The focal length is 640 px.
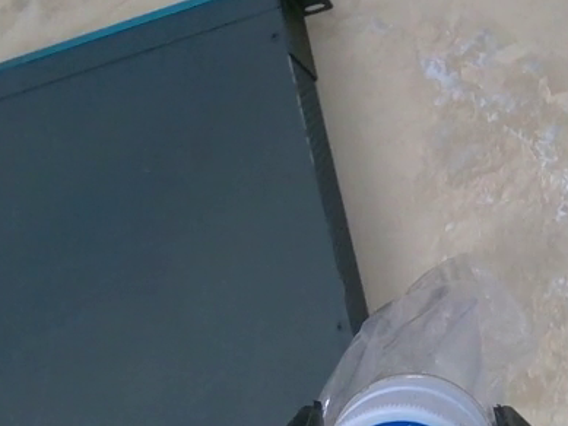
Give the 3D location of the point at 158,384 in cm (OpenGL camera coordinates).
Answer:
(-6.4, -9.1, -34.7)

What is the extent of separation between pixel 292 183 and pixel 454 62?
0.117 meters

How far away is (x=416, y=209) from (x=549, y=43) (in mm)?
118

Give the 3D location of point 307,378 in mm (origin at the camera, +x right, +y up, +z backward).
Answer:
(12, -83, -317)

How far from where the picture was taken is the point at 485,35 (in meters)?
0.351

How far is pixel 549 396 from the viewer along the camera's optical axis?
1.024 feet

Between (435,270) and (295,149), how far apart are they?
100mm

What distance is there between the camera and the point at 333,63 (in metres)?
0.381

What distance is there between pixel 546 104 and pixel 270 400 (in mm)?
216

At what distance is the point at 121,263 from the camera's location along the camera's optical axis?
0.363m

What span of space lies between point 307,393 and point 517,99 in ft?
0.638

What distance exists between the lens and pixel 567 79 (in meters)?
0.331

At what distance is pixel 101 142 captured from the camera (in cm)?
37.7

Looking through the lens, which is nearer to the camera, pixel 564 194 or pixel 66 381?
pixel 564 194

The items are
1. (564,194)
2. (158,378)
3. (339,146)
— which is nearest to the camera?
(564,194)

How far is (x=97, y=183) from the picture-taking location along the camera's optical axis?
37.5 cm

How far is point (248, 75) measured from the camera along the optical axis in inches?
13.77

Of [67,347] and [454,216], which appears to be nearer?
[454,216]

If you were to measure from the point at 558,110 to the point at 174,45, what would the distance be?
0.210m

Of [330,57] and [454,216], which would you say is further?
[330,57]

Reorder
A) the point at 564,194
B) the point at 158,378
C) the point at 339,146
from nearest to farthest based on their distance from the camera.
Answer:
the point at 564,194 → the point at 158,378 → the point at 339,146

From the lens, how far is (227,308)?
0.338 meters

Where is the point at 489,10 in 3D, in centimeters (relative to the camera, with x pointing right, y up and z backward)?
(11.6, 11.4, -35.2)
